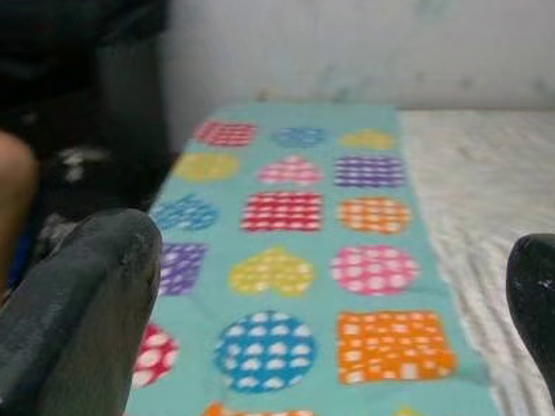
Prompt: Report the depth value at the point at (391,408). In inches, please. Reply in plain English.
Response: 21.9 inches from the camera.

Prompt: Is it the point at (22,295) or the point at (274,223) that's farther from the camera? Reply in plain English.
Response: I'd go with the point at (274,223).

Prompt: distance from camera to the point at (344,148) in inches? Reply in plain English.
Response: Around 45.0 inches.

Prompt: Estimate, in the real 3D scene, the distance from the point at (391,408) to the point at (434,142). In inches, please. Reply in plain English.
Response: About 29.8 inches.

Prompt: Work out how far the point at (7,170) is from the camera's viewpoint. In inches, please. Reply in plain English.
Response: About 37.5 inches from the camera.

Prompt: Identify the one closer to the camera: the point at (434,142) or the point at (2,214). Reply in plain English.
Response: The point at (2,214).

Prompt: Not the pixel distance, the real one: how far is the point at (7,170) from the point at (274,223) in inches? Reply in plain English.
Response: Roughly 18.3 inches in a straight line.

